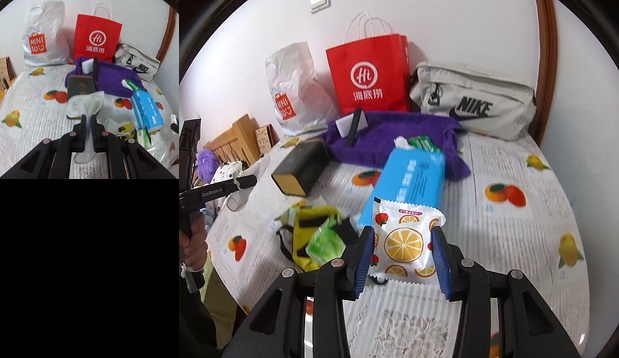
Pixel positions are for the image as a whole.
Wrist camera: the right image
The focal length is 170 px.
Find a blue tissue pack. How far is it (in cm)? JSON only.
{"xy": [413, 182], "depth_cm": 21.8}
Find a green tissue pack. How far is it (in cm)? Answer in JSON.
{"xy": [323, 242], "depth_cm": 17.3}
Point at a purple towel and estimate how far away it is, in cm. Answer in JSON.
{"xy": [385, 130], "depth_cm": 45.0}
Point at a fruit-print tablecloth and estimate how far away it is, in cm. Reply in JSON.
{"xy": [523, 234], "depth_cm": 20.5}
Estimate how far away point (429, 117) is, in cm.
43.3
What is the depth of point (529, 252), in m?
0.182
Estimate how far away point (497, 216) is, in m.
0.235
